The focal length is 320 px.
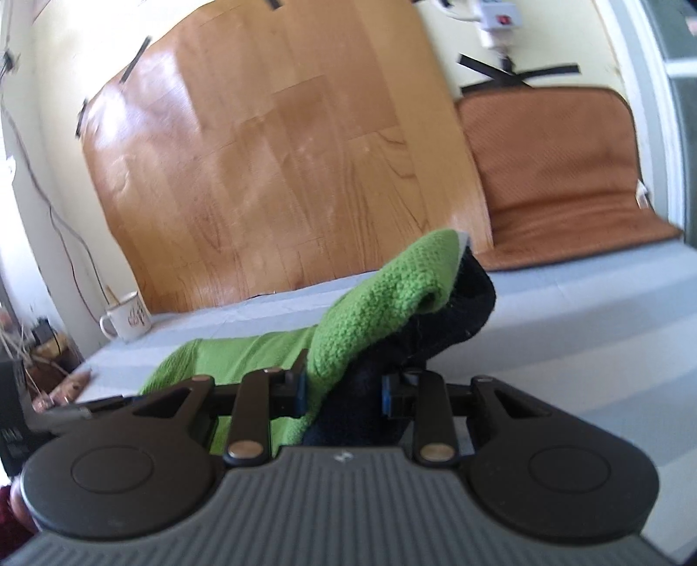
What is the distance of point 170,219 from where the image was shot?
0.558 metres

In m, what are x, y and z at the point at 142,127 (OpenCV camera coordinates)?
(-0.373, -0.284, 0.478)

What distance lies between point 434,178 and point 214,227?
0.384 meters

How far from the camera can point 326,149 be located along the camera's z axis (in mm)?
456

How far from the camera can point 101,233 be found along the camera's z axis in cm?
61.1

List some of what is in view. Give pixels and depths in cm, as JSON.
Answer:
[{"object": "brown mat", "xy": [558, 183], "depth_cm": 37.6}, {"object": "white enamel mug", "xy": [126, 322], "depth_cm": 54.0}]

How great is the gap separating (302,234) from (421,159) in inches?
8.77

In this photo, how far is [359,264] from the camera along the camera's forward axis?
0.512m

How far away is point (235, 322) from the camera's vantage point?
49.8 cm

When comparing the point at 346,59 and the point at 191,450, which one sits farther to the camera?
the point at 346,59

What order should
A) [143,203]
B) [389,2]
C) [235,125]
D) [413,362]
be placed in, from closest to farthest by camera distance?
[413,362], [389,2], [235,125], [143,203]

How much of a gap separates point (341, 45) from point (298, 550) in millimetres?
514

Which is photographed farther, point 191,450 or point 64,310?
point 64,310

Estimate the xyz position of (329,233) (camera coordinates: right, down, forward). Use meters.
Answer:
(-0.013, -0.069, 0.506)

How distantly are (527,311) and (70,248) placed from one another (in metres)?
0.947

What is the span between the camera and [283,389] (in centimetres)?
9.1

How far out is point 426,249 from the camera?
0.100 meters

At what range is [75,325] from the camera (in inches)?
23.76
